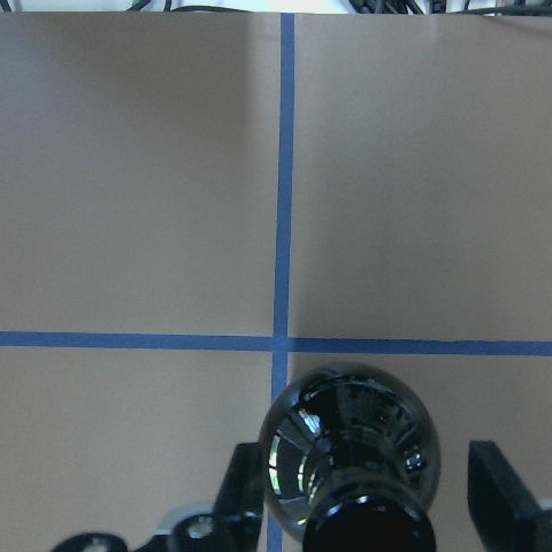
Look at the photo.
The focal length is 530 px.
Laterally, the blue tape grid at x=280, y=344 lies away from the gripper tips by 1.6 inches to the left.
Along where the gripper points, the separation between its tips and the blue tape grid at x=280, y=344 is 7.9 inches.
